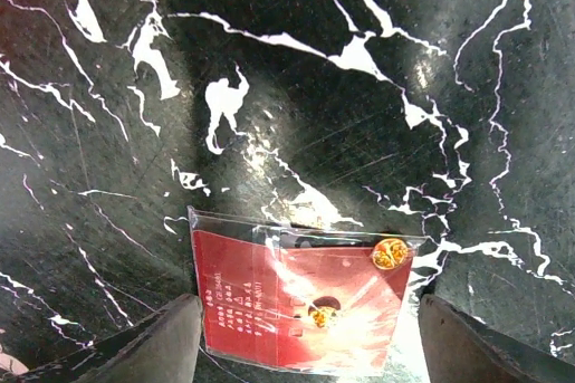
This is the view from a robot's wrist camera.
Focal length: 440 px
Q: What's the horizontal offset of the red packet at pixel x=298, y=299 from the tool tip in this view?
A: 4 millimetres to the left, roughly.
